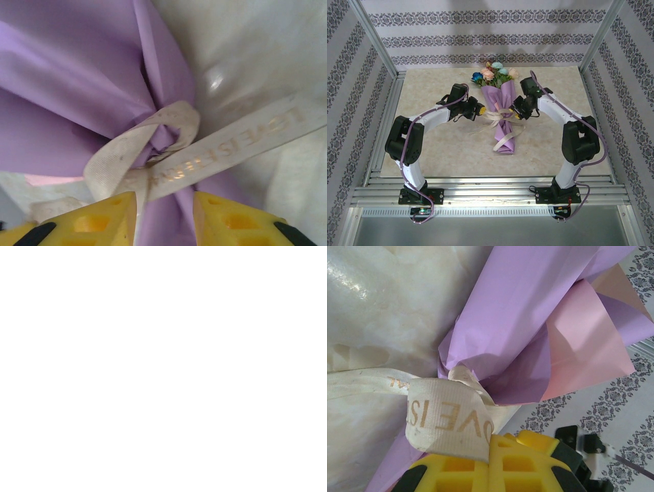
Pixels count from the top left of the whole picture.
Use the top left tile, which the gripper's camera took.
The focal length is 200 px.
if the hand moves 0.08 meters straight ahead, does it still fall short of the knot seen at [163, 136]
no
